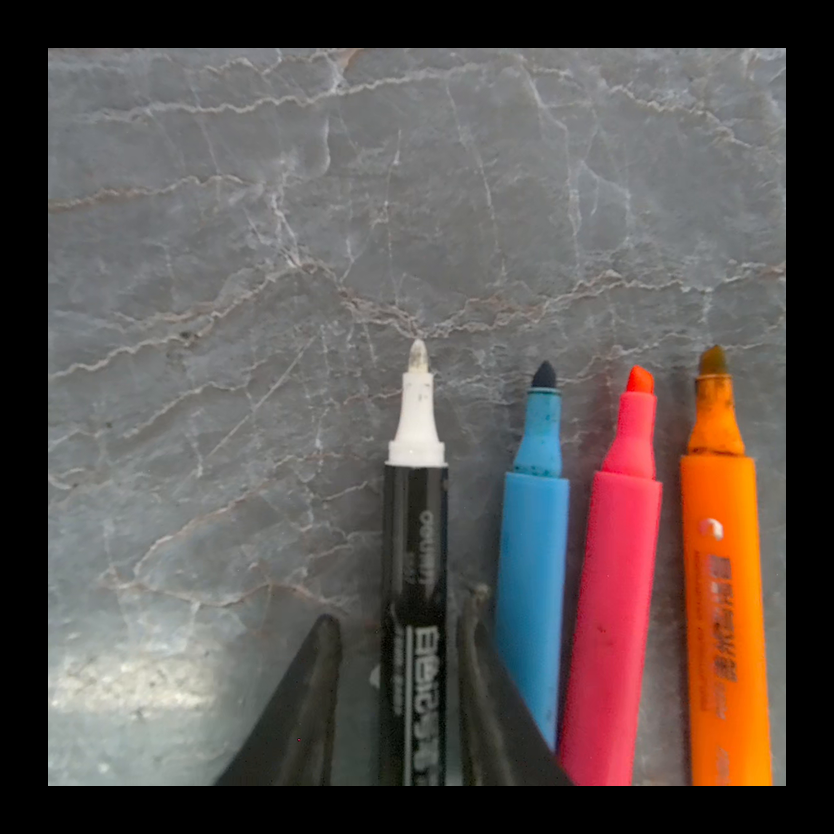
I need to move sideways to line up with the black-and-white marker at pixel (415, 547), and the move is 0.005 m to the right.
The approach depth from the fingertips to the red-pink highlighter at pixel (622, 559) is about 0.008 m.
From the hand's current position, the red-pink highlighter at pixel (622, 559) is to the right.
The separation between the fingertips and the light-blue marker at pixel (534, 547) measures 0.038 m.
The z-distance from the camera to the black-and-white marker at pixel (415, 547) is 0.088 m.
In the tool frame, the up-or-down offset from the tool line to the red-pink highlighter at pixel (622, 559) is 0.017 m up.
